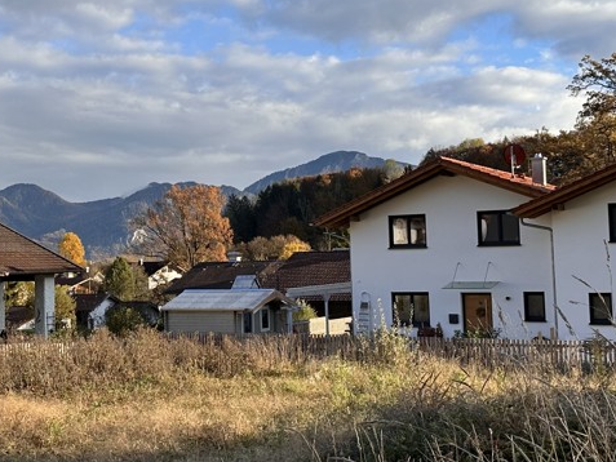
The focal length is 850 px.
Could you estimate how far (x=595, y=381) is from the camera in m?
7.28

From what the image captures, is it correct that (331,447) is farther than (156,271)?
No

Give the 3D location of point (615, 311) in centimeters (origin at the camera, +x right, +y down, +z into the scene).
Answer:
(859, 226, 2514)

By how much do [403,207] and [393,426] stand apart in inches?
851

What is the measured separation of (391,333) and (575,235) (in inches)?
355

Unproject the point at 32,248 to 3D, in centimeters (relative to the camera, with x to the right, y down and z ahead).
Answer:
(-1122, 73, 3356)

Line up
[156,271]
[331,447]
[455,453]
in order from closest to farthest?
[455,453] < [331,447] < [156,271]

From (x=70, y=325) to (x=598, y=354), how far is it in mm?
31089

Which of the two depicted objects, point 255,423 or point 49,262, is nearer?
point 255,423

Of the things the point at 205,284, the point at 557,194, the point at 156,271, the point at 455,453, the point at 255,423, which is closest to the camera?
the point at 455,453

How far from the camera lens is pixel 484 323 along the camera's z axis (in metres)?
27.9

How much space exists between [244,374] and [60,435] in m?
6.82

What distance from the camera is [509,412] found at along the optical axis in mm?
7268

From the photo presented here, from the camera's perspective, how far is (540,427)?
6.59 meters

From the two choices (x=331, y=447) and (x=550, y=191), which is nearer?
(x=331, y=447)

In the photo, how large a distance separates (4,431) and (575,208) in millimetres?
19728

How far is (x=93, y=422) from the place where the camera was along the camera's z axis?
11504mm

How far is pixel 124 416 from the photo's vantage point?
12.1 metres

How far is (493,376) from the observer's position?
13.8 metres

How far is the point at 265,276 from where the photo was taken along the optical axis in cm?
4362

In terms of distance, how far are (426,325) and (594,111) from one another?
15033 mm

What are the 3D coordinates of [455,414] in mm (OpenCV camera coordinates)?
(1309, 1662, 7917)

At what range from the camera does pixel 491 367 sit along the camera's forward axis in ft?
54.8
